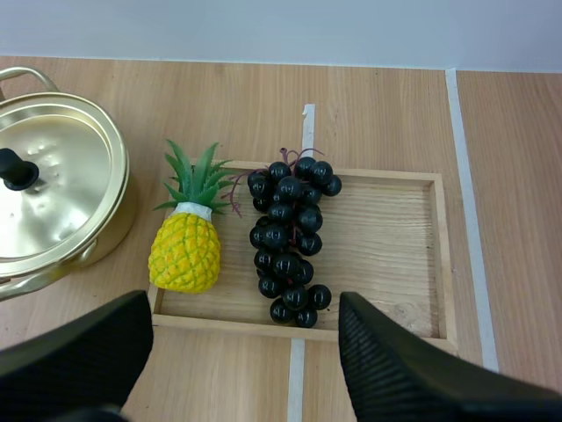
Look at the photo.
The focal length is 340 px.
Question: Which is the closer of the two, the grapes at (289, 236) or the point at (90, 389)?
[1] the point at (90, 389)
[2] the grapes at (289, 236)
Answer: 1

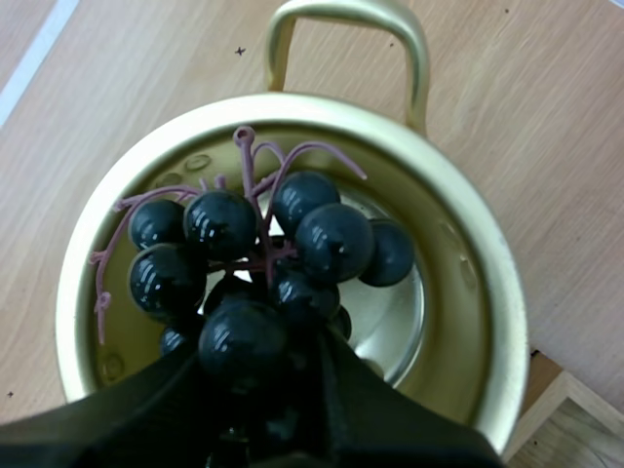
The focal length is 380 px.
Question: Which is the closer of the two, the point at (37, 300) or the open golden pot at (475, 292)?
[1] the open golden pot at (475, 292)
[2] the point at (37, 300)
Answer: 1

